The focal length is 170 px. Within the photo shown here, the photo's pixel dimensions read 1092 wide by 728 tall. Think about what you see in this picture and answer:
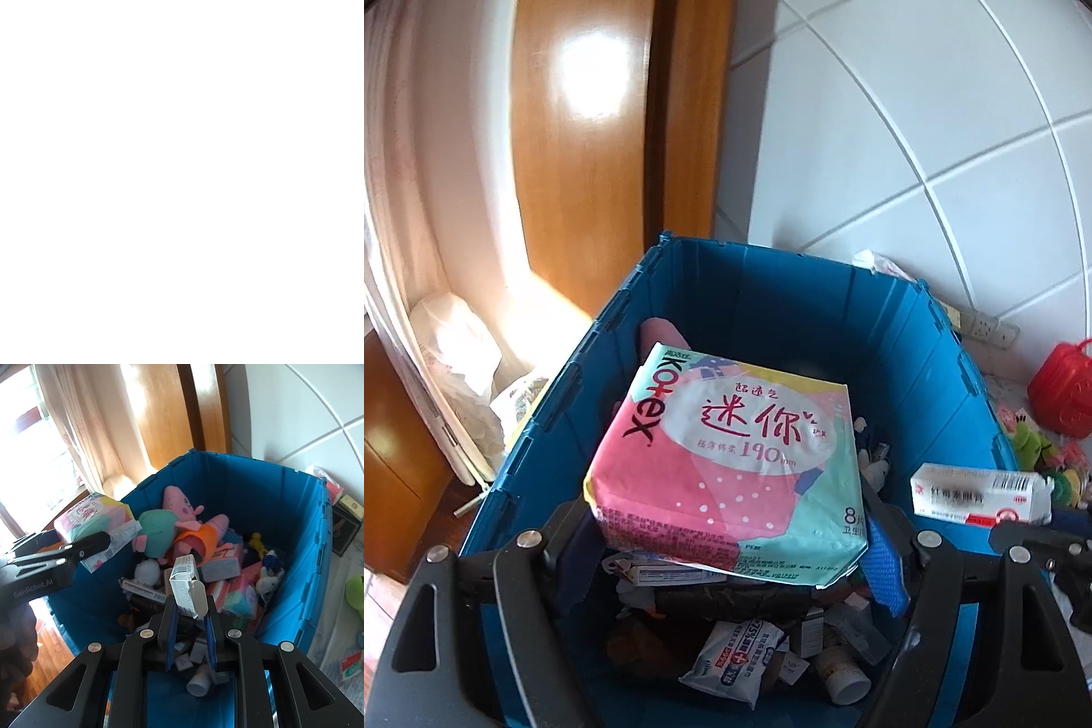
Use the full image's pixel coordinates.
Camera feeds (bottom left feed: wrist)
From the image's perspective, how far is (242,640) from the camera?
68 millimetres

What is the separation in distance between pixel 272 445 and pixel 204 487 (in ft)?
1.115

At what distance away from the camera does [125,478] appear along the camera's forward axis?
1194mm

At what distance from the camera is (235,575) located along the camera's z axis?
36.0cm

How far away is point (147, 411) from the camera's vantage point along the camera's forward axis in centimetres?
56.4

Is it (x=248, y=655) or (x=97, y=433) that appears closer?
(x=248, y=655)

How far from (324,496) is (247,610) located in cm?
28.3

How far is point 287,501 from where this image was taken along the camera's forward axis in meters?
0.400

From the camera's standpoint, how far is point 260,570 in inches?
14.89

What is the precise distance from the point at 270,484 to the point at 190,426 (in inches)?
14.59

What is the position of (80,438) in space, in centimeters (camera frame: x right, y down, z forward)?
(-66.3, -69.1, 80.2)

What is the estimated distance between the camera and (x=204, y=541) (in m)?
0.350

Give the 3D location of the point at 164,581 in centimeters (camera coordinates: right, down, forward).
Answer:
(-4.2, 8.2, 39.2)

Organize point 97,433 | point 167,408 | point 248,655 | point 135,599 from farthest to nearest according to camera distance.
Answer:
1. point 97,433
2. point 167,408
3. point 135,599
4. point 248,655

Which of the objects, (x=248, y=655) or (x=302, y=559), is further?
(x=302, y=559)

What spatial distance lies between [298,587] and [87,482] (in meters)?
1.298

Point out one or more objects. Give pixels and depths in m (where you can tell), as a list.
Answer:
- black box (344, 529)
- small white medicine box (185, 585): 0.095 m
- pack (93, 515)

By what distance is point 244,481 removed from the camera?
44.8 centimetres
